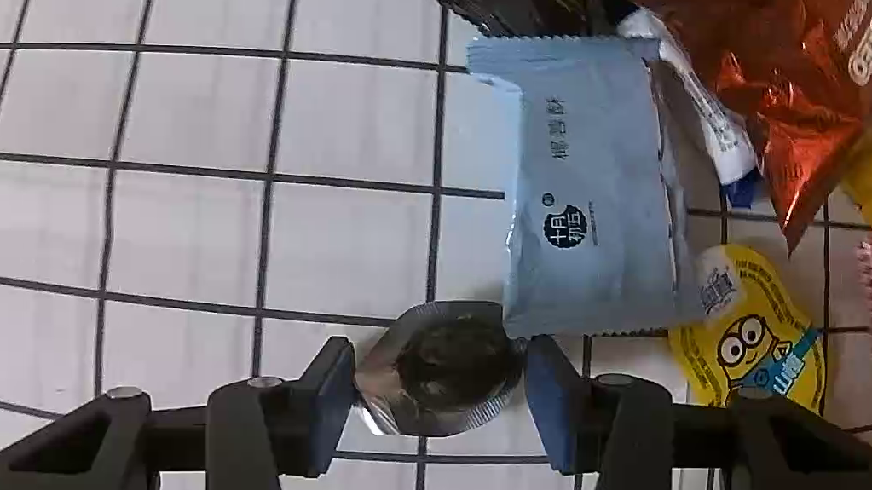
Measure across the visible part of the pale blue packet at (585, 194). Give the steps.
True span ≈ 8.3 cm
Endpoints: (563, 37), (606, 332)
Span in the image = √((606 − 563)² + (332 − 37)²) = 298 px
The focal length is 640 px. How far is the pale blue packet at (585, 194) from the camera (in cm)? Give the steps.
Depth = focal length × true span ÷ span in the image = 640 × 8.3 ÷ 298 = 17.8 cm
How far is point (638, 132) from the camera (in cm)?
17.3
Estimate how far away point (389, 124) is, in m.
0.185
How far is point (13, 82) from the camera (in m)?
0.170
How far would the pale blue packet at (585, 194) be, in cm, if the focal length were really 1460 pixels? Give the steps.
Depth = focal length × true span ÷ span in the image = 1460 × 8.3 ÷ 298 = 40.7 cm
